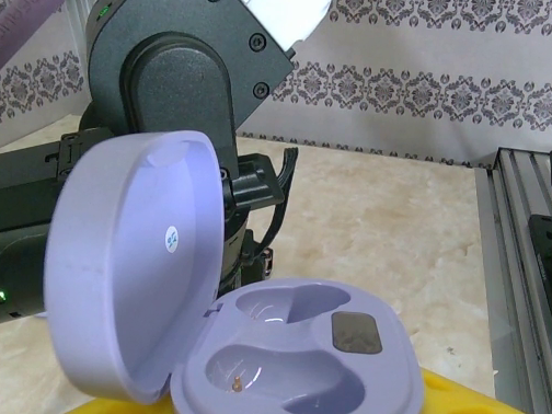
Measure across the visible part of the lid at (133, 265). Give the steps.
Actual span ≈ 3.9 cm
Edges: (122, 397), (144, 134)
Span in the image = sqrt((144 - 122)^2 + (397 - 134)^2) = 264 px
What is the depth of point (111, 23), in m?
0.134
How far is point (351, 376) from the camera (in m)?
0.067
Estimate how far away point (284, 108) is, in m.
0.754
